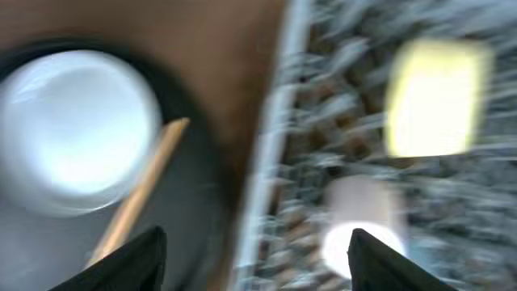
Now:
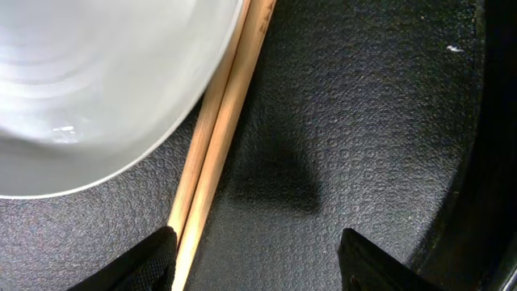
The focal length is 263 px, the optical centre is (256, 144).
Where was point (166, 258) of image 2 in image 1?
on the gripper
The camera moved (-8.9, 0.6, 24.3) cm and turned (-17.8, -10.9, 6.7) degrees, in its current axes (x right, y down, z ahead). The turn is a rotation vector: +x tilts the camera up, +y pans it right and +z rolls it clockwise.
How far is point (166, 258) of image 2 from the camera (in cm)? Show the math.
Same point in image 1: it moves with the camera, so can't triangulate
Depth by eye ≈ 8.5 cm
